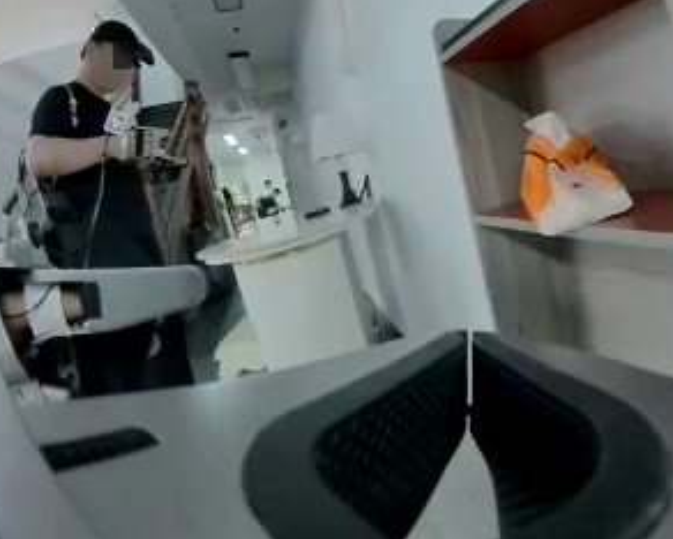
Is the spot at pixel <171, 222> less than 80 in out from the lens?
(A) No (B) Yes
(A)
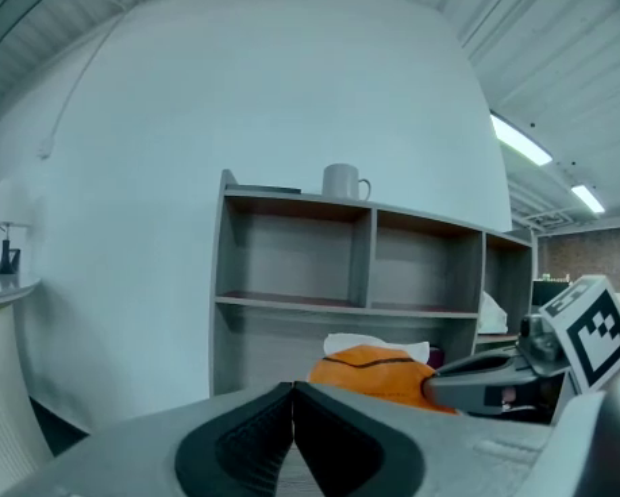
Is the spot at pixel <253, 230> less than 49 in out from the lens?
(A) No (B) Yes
(B)
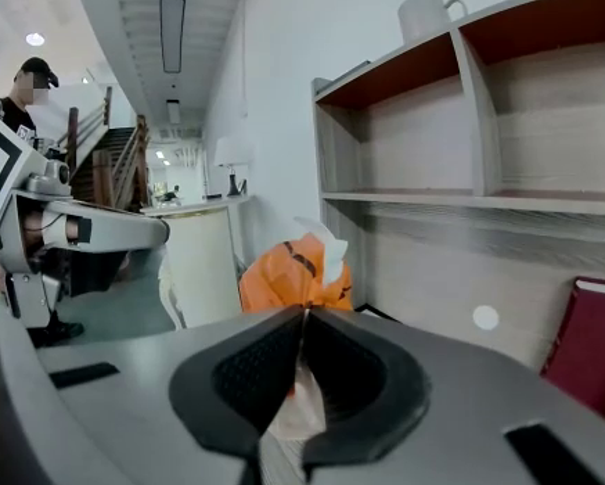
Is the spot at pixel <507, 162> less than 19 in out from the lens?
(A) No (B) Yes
(B)
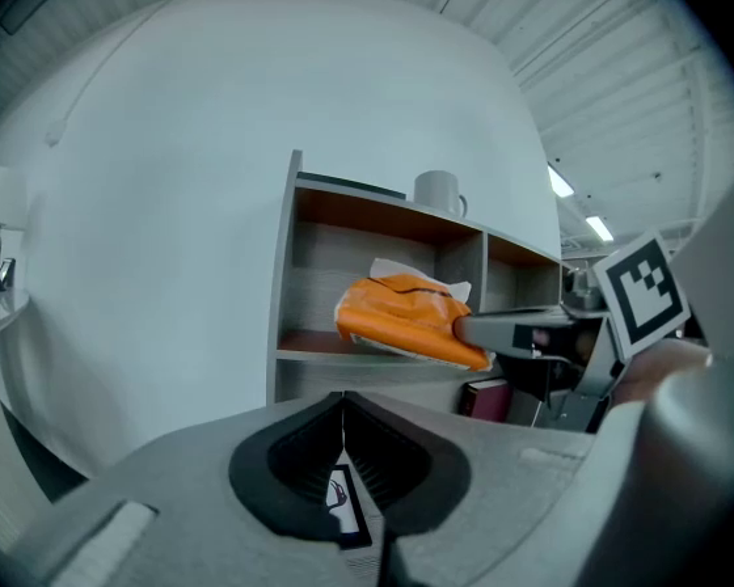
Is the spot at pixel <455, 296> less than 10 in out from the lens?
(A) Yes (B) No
(A)
